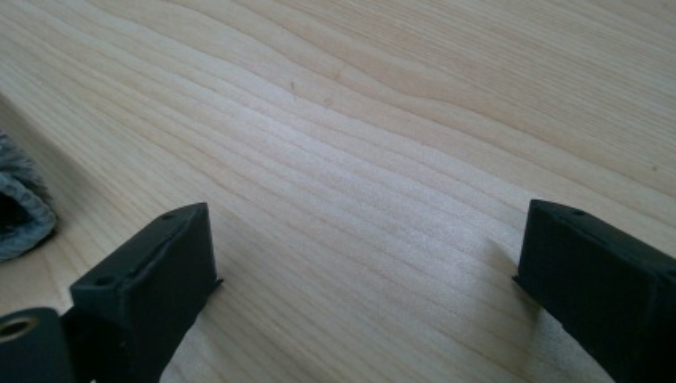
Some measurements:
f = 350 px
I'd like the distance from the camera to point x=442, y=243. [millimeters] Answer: Close to 107 mm.
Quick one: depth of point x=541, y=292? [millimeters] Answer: Its depth is about 81 mm.
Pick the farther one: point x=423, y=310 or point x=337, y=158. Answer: That's point x=337, y=158.
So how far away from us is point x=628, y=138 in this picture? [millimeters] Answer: It's roughly 123 mm from the lens.
